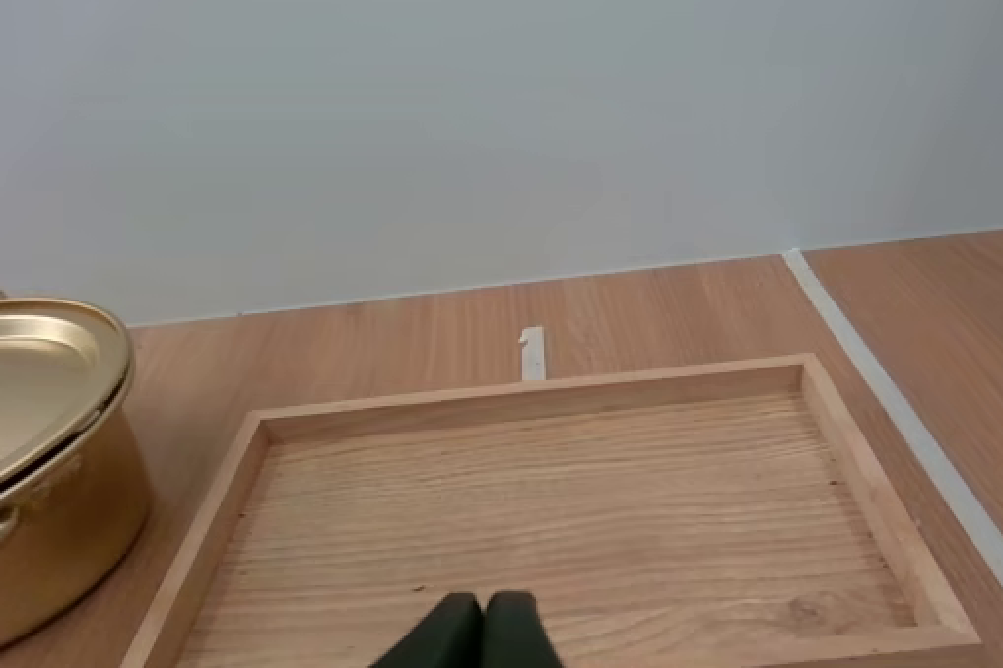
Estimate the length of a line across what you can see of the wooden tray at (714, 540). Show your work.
Real span ≈ 26.0 cm
Opposite edges: (156, 598), (910, 522)
Span in pixels = √((910 - 156)² + (598 - 522)²) = 758 px
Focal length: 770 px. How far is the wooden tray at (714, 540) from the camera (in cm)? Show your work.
Distance from the camera = focal length · real span / span in pixels = 770 · 26.0 / 758 = 26.4 cm
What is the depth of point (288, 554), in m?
0.29
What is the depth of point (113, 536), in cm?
30.1
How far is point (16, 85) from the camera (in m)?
0.40
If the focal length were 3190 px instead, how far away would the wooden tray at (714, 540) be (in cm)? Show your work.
Distance from the camera = focal length · real span / span in pixels = 3190 · 26.0 / 758 = 109.4 cm
